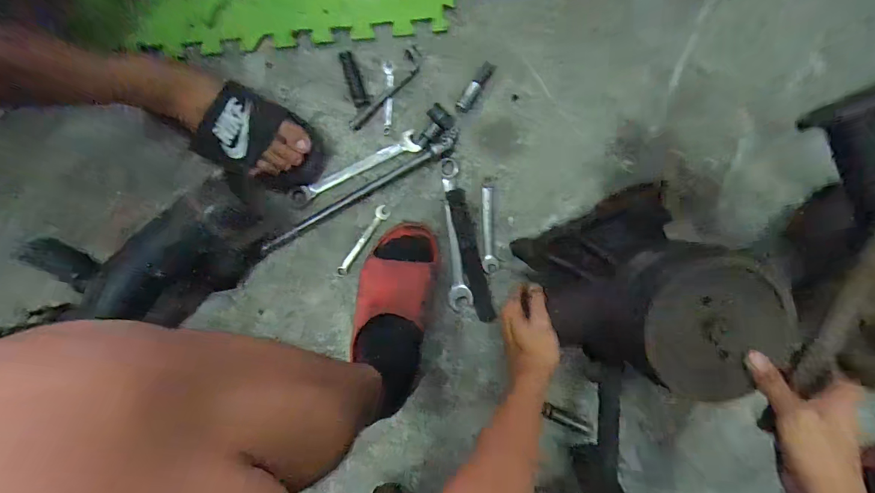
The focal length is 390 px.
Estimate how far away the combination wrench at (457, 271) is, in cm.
58.5
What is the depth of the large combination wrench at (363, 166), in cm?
58.3
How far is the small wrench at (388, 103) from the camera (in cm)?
58.1
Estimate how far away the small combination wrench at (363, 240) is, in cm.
59.2
